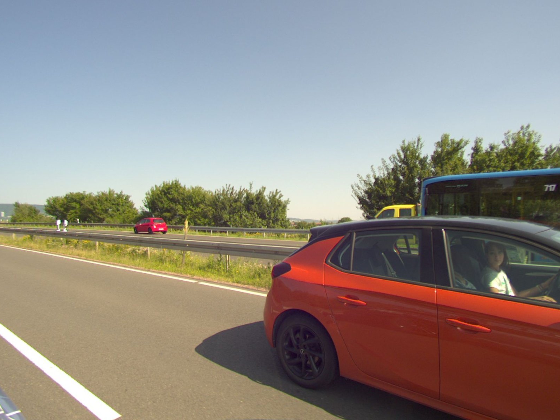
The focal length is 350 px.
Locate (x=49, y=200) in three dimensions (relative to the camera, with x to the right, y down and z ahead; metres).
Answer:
(-41.65, -1.67, 60.90)

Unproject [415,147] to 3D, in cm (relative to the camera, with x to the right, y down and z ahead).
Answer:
(948, -430, 2505)

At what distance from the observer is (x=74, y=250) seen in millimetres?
14589

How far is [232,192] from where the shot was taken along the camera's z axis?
119ft

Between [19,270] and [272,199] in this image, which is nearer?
[19,270]

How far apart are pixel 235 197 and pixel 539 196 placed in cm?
3102

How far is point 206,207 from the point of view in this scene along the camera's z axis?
39.0 m

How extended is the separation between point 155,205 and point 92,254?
29002mm

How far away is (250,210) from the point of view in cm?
3486

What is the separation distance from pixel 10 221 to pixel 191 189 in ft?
198

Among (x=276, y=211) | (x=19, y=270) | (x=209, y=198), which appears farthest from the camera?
(x=209, y=198)

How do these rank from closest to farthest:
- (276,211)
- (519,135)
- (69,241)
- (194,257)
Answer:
(194,257) → (69,241) → (519,135) → (276,211)

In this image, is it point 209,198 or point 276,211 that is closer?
point 276,211

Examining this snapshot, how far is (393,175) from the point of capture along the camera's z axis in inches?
1010

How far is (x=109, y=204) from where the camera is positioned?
51.6 metres

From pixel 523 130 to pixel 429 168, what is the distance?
6.80 meters

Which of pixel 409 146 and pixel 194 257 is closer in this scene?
pixel 194 257

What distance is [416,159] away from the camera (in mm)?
25275

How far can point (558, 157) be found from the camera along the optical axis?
21882mm

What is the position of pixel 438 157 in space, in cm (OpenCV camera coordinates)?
(1055, -342, 2390)

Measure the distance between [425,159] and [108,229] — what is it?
36296mm

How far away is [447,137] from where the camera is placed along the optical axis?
23.9 meters

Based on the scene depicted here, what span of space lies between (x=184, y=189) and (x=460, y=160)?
29303mm
